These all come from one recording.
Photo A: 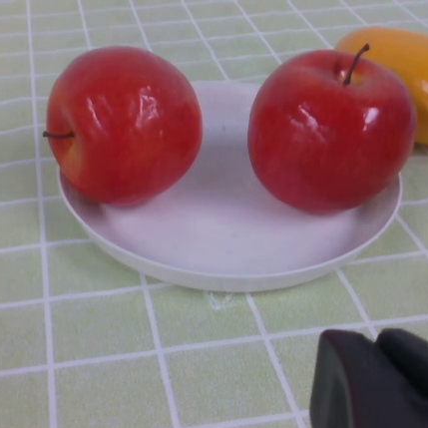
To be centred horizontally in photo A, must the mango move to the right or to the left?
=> Left.
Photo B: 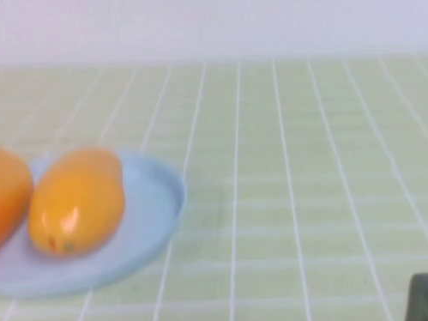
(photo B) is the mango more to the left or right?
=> Left.
